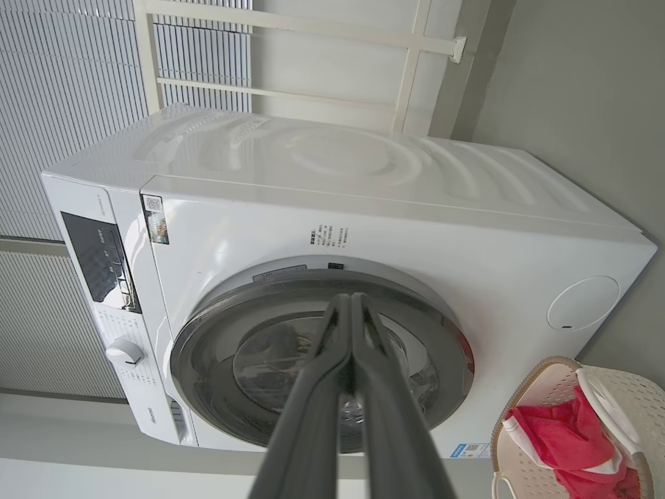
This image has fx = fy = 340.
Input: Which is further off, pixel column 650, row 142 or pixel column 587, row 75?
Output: Pixel column 587, row 75 is the more distant one.
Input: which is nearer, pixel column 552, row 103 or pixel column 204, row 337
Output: Looks like pixel column 204, row 337.
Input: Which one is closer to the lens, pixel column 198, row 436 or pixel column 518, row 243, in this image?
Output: Going with pixel column 518, row 243.
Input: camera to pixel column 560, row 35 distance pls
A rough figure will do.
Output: Its depth is about 78 cm.
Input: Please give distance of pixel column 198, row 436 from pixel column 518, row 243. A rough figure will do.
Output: Approximately 67 cm.
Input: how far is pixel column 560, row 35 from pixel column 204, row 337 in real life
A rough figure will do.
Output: Roughly 98 cm.
